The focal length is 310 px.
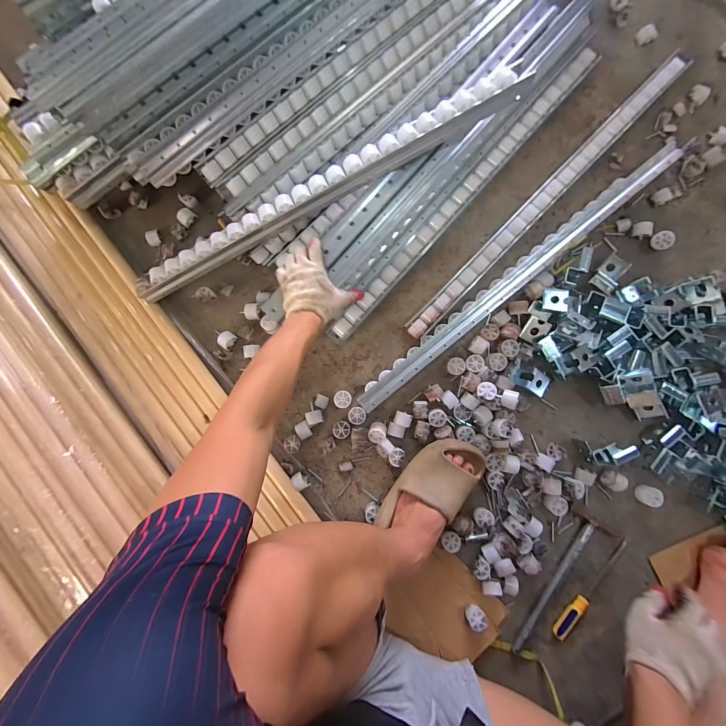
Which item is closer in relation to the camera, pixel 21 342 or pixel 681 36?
pixel 21 342

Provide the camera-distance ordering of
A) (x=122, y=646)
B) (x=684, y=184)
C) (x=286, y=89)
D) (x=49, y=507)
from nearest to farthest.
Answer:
(x=122, y=646) → (x=49, y=507) → (x=286, y=89) → (x=684, y=184)

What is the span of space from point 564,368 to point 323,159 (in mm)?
642

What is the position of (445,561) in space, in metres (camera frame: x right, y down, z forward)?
(0.162, 0.389, 0.598)

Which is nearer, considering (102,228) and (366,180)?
(366,180)

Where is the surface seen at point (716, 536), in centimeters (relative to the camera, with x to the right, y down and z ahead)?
(67.6, 33.2, 58.3)

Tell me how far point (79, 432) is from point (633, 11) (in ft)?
4.804

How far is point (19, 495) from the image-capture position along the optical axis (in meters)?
0.516

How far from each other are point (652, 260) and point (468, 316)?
418 mm

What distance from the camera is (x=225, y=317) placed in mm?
657

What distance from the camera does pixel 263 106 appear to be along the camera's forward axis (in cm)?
57.3

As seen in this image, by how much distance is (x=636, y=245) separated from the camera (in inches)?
25.31

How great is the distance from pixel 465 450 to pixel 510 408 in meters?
0.118

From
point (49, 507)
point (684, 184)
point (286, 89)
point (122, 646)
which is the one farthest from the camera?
point (684, 184)

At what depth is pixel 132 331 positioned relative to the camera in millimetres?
643

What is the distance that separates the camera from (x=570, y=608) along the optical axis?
1.919 ft

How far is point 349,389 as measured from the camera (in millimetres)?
640

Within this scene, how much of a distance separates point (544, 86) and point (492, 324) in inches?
19.84

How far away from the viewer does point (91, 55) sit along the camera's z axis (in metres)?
0.496

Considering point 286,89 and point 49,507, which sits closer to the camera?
point 49,507

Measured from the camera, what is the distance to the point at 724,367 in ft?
1.959

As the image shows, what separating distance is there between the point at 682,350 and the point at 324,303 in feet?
2.379

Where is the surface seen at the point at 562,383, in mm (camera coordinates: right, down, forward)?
(402, 41, 614)
